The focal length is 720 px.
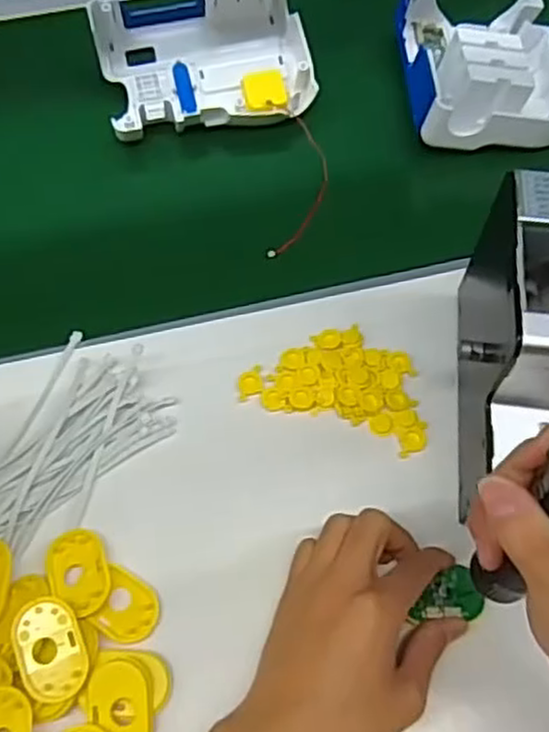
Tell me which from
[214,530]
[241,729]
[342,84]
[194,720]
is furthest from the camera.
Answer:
[342,84]

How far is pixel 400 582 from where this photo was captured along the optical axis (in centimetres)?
41.5

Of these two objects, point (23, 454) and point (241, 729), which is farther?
point (23, 454)

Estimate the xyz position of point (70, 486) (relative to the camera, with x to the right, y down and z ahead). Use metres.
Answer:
(-0.135, 0.079, 0.481)

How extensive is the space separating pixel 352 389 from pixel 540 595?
223mm

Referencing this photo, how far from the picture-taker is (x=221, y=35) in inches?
26.51

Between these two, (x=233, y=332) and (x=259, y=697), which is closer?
(x=259, y=697)

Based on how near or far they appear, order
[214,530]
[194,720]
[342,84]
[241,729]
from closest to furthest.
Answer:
[241,729], [194,720], [214,530], [342,84]

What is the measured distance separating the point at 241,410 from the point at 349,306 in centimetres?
11.5

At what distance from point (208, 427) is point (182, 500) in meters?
0.053

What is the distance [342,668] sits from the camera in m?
0.389

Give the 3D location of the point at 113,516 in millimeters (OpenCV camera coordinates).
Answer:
(-106, 99, 482)

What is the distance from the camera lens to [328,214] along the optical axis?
681mm

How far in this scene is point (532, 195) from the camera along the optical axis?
419 mm

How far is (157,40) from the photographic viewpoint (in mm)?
669

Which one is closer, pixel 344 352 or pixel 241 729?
pixel 241 729

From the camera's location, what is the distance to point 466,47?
60.2 centimetres

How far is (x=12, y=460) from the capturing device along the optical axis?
1.607 ft

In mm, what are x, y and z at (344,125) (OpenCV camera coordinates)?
(64, -220, 648)

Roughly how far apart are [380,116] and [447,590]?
1.360 ft

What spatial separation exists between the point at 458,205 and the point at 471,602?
0.380 meters

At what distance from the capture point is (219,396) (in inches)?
20.37

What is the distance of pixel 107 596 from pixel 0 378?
0.185 metres
